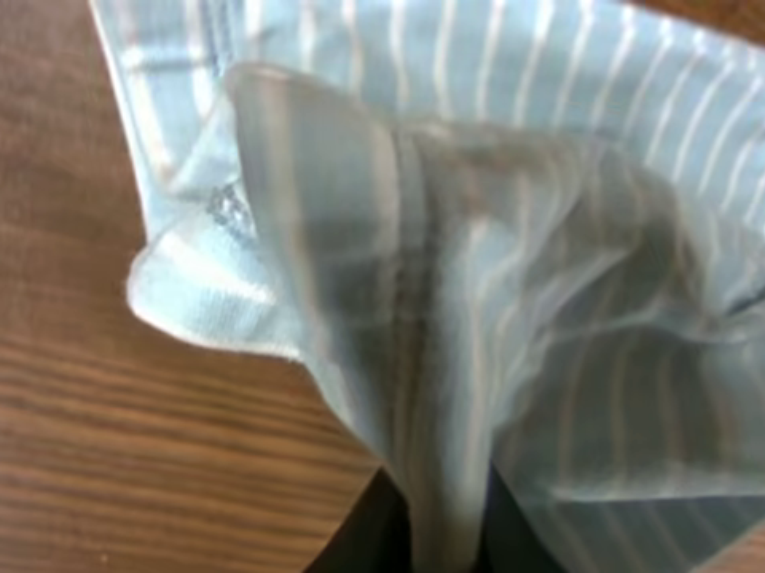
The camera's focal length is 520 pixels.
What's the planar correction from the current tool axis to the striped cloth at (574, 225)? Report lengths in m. It's 0.037 m to the right and 0.026 m up in the gripper's frame.
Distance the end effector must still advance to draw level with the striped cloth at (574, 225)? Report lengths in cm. 6.3 cm more.
